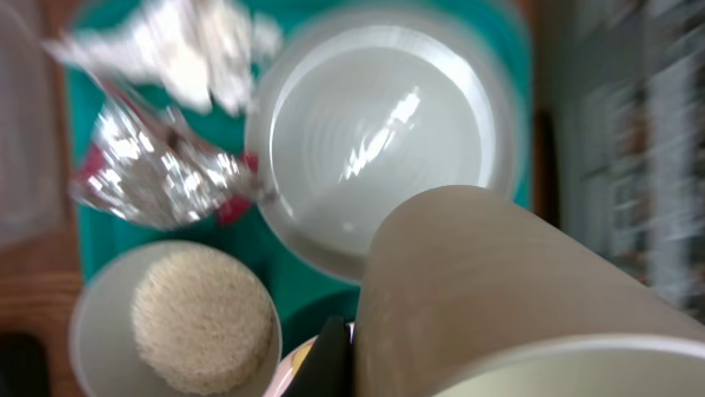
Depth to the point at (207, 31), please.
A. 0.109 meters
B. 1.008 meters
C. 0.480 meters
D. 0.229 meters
D
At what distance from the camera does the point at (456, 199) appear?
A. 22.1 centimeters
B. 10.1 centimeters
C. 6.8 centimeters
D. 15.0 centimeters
B
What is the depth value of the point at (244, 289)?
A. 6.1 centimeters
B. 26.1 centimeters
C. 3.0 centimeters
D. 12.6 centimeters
B
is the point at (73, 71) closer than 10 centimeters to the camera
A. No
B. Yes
A
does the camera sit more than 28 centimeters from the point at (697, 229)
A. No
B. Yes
A
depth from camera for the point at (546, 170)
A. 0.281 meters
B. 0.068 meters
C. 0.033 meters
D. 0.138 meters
A
